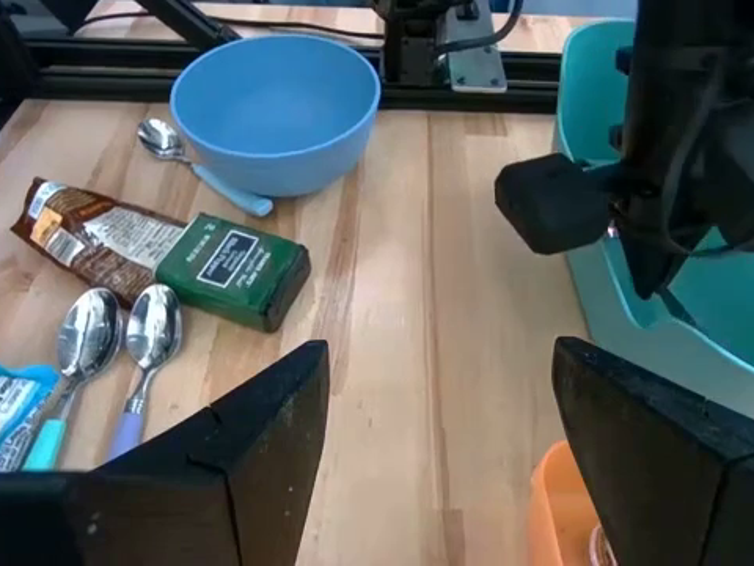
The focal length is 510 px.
<question>Taking the brown packet @ (101,236) as zero, is the gripper's sideways error toward the camera's right or left?</question>
<answer>right</answer>
<question>Suppose a half-photo thumbnail must include the brown packet @ (101,236). Which half, left or right, should it show?</question>
<answer>left</answer>
